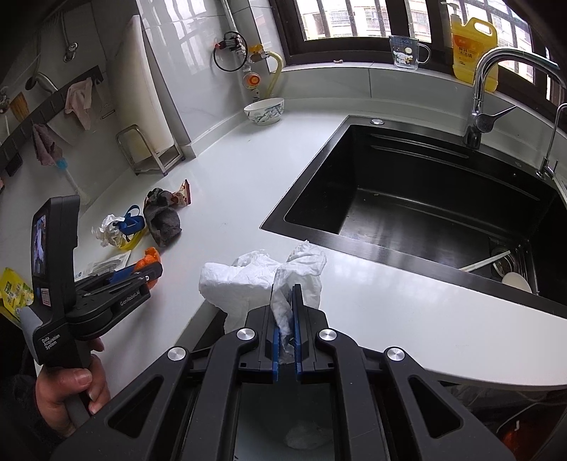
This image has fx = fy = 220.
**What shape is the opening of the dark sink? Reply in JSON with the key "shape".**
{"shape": "rectangular"}

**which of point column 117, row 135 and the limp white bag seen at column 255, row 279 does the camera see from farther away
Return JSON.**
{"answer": "point column 117, row 135"}

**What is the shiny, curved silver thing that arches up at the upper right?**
A faucet

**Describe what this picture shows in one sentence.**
A black gripper holds crumpled white material over a white kitchen counter with a dark sink, while a hand at the left holds a small handheld camera device.

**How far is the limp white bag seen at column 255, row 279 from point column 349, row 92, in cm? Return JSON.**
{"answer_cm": 61.8}

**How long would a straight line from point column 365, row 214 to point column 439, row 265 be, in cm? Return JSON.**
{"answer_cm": 35.4}

